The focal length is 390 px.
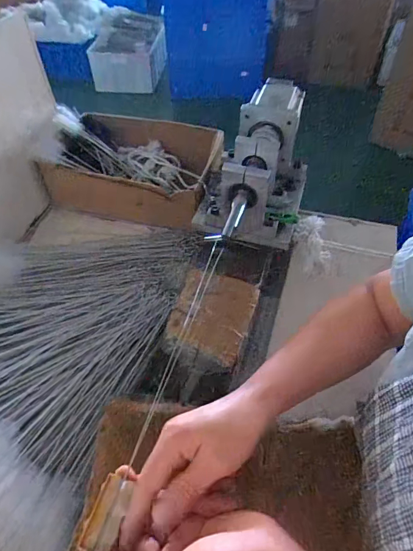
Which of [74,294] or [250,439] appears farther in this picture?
[74,294]

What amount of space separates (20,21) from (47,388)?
525 mm

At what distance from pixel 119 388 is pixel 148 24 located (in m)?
2.434

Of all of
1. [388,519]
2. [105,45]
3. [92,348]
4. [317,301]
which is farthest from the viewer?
[105,45]

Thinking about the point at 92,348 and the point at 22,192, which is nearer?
the point at 92,348

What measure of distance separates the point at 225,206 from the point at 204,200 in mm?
64

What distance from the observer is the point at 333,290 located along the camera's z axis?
61.2 centimetres

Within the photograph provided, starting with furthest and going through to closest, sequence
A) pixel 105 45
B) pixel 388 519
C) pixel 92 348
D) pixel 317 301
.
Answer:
pixel 105 45
pixel 317 301
pixel 92 348
pixel 388 519

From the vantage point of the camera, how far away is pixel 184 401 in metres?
0.424

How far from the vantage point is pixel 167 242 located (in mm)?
631

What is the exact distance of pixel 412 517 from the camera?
24.2 cm

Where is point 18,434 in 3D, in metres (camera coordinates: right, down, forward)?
(-0.184, 0.155, 0.378)

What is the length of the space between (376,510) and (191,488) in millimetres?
133

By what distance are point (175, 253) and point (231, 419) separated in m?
0.349

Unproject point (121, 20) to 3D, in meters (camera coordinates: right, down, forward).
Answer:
(-0.495, -1.484, 2.251)

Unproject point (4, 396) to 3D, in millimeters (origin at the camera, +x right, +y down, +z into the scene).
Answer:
(-211, 126, 403)

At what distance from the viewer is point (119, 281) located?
0.562 m

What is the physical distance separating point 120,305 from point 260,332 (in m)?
0.195

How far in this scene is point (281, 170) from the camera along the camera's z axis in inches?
24.30

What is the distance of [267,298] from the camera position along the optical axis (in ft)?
1.888

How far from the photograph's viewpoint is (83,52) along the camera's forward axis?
2.279m

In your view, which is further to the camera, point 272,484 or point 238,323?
point 238,323

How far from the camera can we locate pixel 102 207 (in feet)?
2.137
